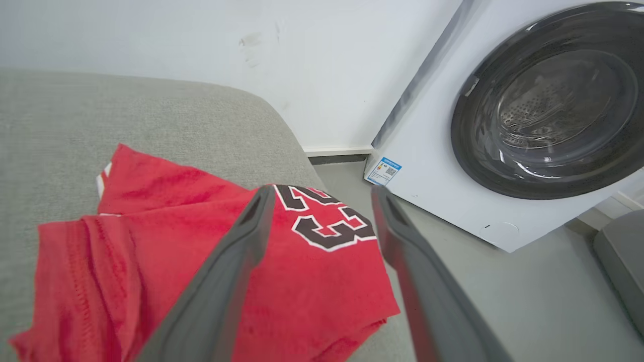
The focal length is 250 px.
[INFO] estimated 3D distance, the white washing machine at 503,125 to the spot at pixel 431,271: 76.2 centimetres
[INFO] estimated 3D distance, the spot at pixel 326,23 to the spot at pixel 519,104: 51.9 centimetres
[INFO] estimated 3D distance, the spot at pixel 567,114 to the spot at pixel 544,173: 16.3 centimetres
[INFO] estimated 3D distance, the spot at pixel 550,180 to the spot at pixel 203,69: 92.0 centimetres
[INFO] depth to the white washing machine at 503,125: 64.9 centimetres
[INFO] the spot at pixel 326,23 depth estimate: 51.7 centimetres
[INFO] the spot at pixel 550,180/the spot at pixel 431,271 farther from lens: The spot at pixel 550,180
